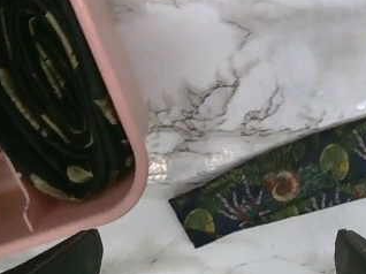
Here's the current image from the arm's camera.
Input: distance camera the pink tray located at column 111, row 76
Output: 183 millimetres
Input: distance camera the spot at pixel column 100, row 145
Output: 207 millimetres
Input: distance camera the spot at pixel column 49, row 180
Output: 218 millimetres
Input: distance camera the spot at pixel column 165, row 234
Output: 293 millimetres
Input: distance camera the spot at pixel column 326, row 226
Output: 285 millimetres
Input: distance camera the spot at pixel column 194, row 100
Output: 270 millimetres
